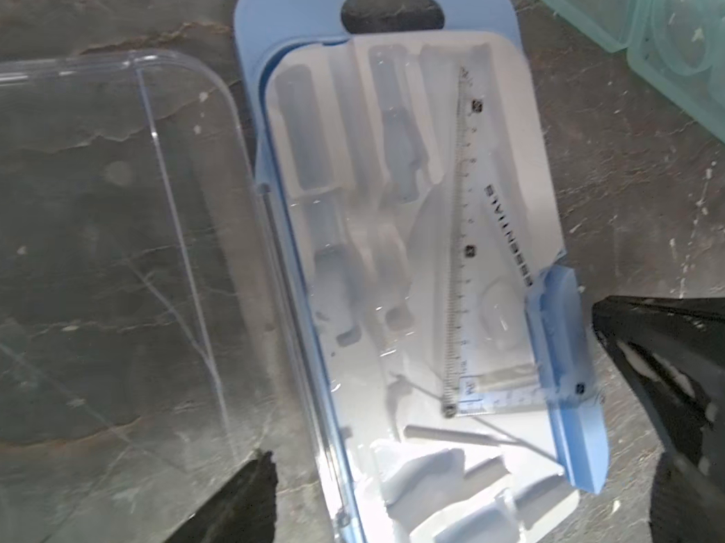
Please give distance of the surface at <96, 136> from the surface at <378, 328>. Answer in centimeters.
The Euclidean distance from the surface at <96, 136> to the surface at <378, 328> measures 9.5cm.
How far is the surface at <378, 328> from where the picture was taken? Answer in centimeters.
The surface at <378, 328> is at a depth of 15.6cm.
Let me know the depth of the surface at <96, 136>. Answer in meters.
Measured from the camera, the surface at <96, 136> is 0.148m away.
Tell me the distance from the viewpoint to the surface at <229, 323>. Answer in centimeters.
The surface at <229, 323> has a depth from the camera of 15.9cm.
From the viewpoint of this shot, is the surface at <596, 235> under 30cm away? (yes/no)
Yes.
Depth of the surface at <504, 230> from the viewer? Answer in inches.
The surface at <504, 230> lies at roughly 6.5in from the camera.
